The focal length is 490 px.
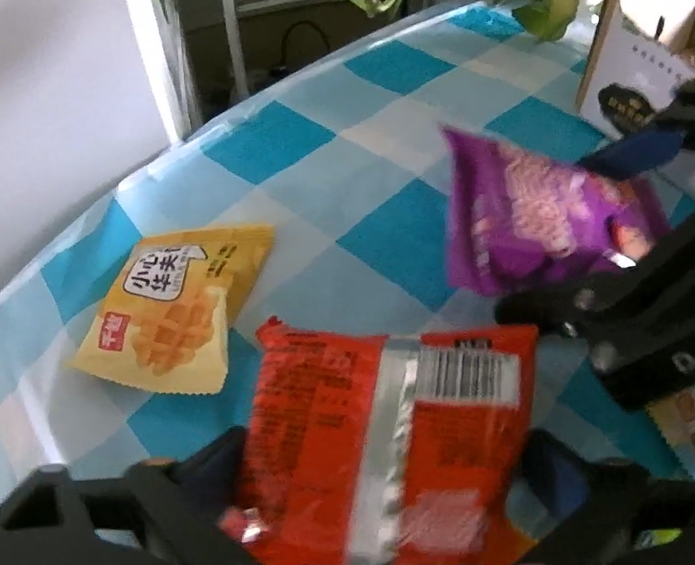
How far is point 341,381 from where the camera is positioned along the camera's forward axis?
5.32 inches

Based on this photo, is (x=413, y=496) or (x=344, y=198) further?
(x=344, y=198)

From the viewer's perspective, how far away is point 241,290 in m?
0.188

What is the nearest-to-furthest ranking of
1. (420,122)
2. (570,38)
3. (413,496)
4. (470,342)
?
(413,496) → (470,342) → (420,122) → (570,38)

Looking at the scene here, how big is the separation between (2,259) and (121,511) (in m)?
0.256

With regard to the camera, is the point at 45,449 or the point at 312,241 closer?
the point at 45,449

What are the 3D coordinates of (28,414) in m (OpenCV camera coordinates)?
(-0.134, 0.051, 0.168)

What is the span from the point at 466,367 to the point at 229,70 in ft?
1.537

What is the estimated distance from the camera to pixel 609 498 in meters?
0.073

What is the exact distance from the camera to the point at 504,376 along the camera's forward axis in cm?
13.2

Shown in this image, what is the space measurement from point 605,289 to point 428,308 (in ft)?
0.242

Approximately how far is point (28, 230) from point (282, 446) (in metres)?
0.230

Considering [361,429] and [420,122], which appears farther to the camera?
[420,122]

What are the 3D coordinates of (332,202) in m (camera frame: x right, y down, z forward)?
(-0.007, -0.037, 0.224)

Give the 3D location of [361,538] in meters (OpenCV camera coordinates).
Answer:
(0.003, 0.062, 0.108)

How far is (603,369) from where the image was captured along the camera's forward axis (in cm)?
10.9

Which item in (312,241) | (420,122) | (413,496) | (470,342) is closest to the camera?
(413,496)

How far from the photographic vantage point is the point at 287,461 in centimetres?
12.3

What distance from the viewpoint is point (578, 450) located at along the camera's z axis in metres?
0.147

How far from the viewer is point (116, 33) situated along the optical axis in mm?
189

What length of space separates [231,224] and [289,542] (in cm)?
14.8

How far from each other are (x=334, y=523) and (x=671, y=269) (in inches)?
4.32

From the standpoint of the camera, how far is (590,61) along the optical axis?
8.76 inches
